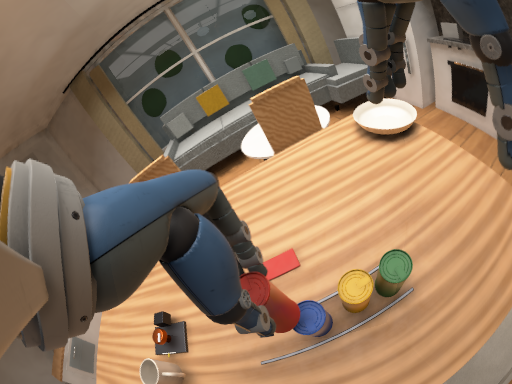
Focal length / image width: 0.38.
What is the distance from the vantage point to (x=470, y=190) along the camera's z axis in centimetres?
29.5

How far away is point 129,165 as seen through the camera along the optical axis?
10.200 feet

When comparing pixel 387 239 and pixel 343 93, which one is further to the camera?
pixel 343 93

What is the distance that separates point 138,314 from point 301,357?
61.8 cm

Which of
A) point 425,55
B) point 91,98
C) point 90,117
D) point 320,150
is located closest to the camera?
point 320,150

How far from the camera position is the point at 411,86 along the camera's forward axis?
1.588m

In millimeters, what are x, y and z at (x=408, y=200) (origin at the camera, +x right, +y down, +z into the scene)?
(407, 23, 404)

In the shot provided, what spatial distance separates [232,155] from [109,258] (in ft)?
9.518

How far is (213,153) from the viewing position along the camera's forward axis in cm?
234.5

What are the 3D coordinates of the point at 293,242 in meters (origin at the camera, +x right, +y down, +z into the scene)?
(0.101, 0.137, 0.504)

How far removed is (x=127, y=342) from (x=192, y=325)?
0.361 meters

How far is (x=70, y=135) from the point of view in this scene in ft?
7.775

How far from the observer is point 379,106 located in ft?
2.304

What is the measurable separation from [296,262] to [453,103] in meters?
2.570

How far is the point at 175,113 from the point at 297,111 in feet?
6.549

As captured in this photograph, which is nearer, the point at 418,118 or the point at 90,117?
the point at 418,118

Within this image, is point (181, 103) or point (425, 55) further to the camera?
point (181, 103)

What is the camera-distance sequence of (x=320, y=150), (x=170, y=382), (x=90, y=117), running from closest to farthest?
(x=170, y=382)
(x=320, y=150)
(x=90, y=117)

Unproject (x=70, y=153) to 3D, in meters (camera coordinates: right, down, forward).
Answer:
(-3.718, -0.772, 2.546)

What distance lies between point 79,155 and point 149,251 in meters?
4.356

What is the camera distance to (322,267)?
1.365ft

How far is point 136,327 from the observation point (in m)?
0.500

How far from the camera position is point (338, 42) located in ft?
7.015
